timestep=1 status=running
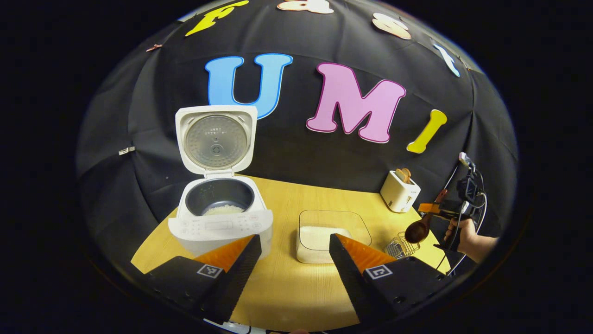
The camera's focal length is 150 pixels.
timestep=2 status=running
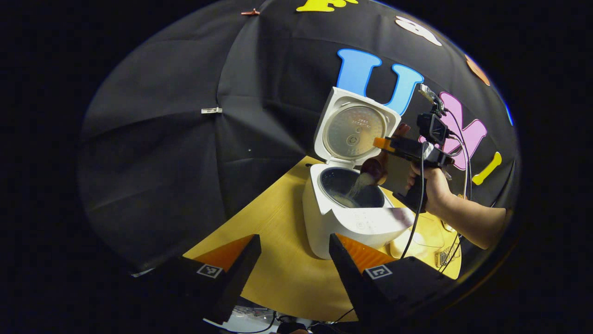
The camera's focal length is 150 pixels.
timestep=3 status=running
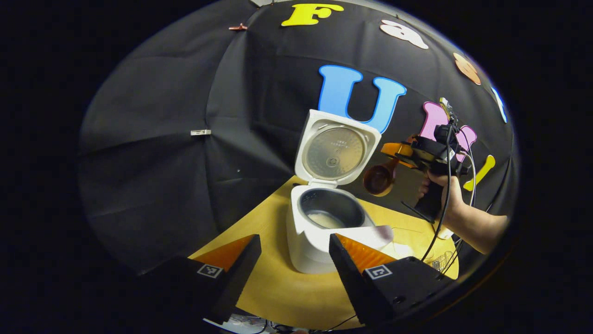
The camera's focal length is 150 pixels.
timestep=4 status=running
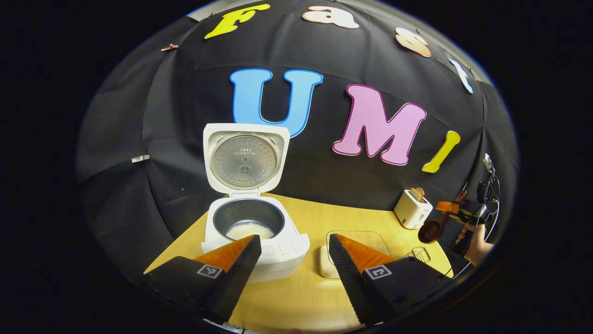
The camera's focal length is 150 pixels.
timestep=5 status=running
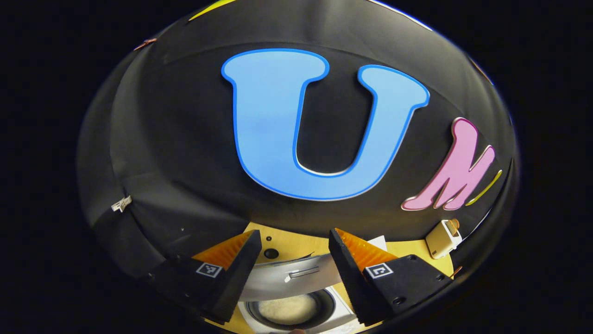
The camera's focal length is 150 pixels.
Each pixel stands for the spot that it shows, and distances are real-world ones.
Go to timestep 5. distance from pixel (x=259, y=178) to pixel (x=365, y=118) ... 24.4 centimeters
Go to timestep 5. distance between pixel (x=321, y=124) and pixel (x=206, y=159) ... 26.6 centimeters
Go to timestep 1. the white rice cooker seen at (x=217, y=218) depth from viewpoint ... 24.5 centimeters
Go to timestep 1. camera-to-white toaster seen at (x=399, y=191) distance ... 56.3 centimeters
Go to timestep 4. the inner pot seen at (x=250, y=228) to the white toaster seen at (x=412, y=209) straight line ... 73.0 centimeters
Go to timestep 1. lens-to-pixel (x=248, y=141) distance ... 43.5 centimeters
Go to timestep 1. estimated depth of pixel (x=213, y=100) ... 44.6 centimeters
